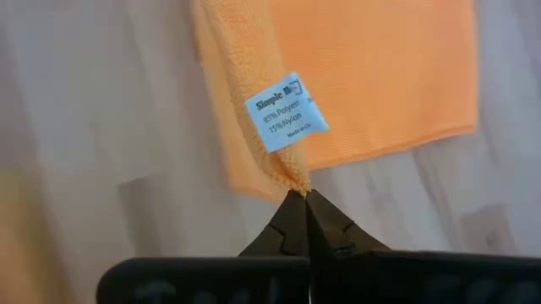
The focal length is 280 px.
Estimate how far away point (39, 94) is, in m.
0.217
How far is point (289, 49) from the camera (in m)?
0.225
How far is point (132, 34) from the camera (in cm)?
22.4
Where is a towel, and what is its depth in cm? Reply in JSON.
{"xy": [380, 54], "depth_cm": 23.2}
